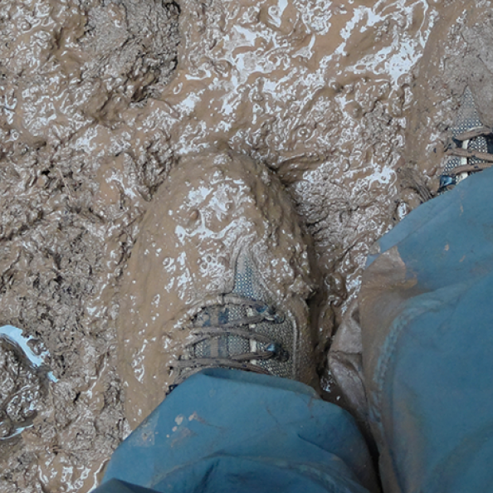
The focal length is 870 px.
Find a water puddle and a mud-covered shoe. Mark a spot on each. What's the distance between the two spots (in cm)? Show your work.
Water puddle: at (7, 337), depth: about 58.7 cm
Mud-covered shoe: at (215, 282), depth: about 53.1 cm
Offset in the image plane: about 15.5 cm
Depth offset = 58.7 - 53.1 = 5.6 cm
Total distance = sqrt(offset in the image plane^2 + depth offset^2) = sqrt(15.5^2 + 5.6^2) = 16.5 cm
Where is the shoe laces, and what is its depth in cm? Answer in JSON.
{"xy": [492, 143], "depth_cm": 53.9}
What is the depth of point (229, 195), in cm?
52.7
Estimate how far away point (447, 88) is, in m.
0.539
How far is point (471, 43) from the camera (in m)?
0.532
